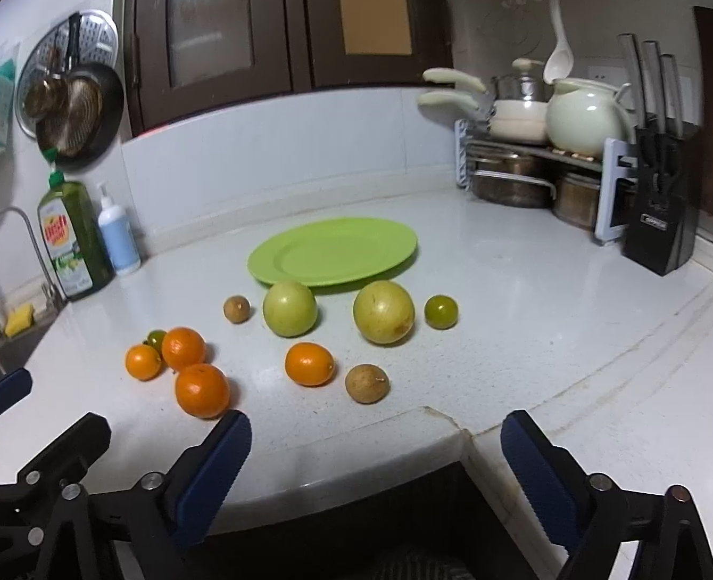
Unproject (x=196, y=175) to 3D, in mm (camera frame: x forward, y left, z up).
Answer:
(569, 318, 231)

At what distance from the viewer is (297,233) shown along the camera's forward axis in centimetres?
49.3

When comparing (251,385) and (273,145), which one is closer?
(251,385)

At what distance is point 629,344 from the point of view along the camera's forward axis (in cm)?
21.7

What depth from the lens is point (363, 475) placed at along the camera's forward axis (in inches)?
6.61

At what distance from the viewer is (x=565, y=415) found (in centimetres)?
17.4

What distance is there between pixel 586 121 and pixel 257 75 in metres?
0.626

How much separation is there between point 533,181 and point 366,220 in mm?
320

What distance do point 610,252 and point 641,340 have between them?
0.229 metres

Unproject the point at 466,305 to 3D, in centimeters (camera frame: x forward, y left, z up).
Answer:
(30.3, -10.6, -1.4)

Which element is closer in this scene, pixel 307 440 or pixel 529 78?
pixel 307 440

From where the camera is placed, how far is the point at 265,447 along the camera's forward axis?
0.615ft

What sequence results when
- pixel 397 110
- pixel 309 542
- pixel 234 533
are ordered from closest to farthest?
pixel 234 533 < pixel 309 542 < pixel 397 110

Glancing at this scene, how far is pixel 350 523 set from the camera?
0.608ft

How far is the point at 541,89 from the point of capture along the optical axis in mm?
478

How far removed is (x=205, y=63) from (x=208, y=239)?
40.1cm

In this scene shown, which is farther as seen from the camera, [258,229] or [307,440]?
[258,229]

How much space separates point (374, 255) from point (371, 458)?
0.278 metres

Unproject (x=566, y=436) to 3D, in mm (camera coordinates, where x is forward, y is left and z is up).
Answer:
(159, -131, -90)

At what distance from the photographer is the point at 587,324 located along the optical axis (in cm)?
25.3

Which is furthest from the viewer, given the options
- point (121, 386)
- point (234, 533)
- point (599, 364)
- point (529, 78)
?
point (529, 78)

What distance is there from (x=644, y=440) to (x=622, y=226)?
41.7cm

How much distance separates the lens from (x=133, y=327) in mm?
344
